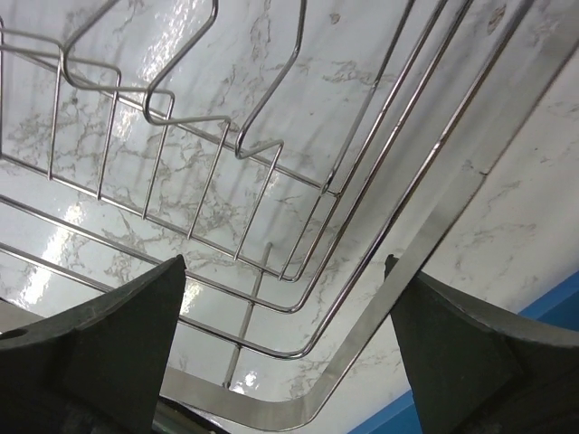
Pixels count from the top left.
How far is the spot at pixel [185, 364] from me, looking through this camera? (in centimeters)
Somewhere near 29.2 centimeters.
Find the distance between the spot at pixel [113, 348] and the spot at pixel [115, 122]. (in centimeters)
16.8 centimeters
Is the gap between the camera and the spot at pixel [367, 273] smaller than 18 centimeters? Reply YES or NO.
NO
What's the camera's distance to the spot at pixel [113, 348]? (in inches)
Maybe 3.5 inches.
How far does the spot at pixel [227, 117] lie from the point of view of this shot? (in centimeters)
It's roughly 20.8 centimeters from the lens.
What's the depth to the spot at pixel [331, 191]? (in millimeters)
220 millimeters from the camera.
